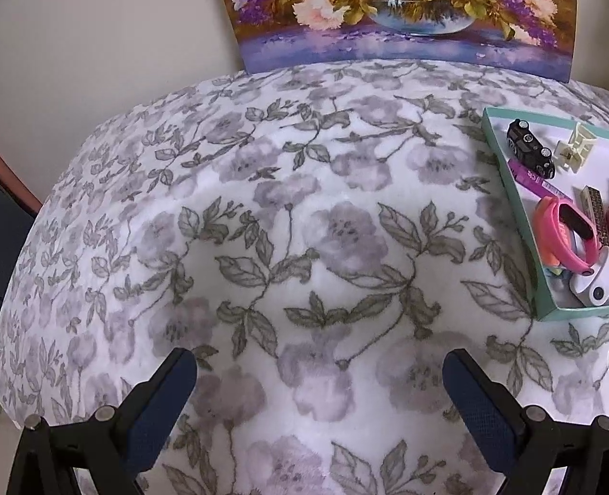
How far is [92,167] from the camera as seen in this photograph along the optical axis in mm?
471

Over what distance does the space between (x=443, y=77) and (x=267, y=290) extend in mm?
382

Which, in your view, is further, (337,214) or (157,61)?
(157,61)

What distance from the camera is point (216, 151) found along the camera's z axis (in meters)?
0.360

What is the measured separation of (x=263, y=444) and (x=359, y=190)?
0.230 metres

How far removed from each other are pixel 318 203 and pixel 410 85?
0.237 meters

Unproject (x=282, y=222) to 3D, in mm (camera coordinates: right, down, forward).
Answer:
(-21, -23, 271)

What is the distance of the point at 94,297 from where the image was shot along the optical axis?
28.9 centimetres

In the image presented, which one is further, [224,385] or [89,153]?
[89,153]

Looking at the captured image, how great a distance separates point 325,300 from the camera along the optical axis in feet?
0.733

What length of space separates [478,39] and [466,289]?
0.416m

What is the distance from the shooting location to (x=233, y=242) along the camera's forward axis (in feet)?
0.899

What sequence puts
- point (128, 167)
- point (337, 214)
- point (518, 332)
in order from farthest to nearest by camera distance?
point (128, 167), point (337, 214), point (518, 332)

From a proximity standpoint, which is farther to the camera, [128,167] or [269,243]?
[128,167]

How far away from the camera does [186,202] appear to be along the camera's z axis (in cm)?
31.9

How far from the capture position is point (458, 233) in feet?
0.733

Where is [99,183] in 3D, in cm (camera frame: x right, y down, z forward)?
(-36.5, -12.0, 42.5)

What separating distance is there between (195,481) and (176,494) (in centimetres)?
2.8

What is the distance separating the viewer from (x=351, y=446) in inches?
6.43

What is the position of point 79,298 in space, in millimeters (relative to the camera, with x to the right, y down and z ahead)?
(-295, 60, 298)

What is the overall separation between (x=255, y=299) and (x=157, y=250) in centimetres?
14.0

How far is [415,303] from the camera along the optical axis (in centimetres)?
20.5

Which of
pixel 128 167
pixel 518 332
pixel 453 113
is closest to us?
pixel 518 332
